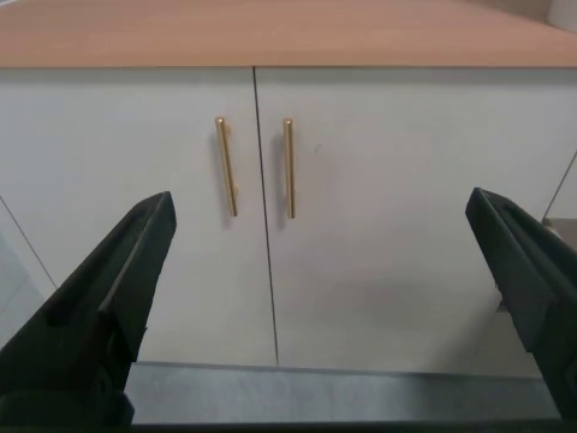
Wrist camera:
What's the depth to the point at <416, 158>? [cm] 49.4
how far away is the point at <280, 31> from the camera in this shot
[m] 0.458
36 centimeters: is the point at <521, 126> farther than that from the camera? yep
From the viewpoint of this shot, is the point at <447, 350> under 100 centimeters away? yep
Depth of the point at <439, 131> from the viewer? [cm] 46.9
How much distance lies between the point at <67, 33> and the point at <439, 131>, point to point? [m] 0.456
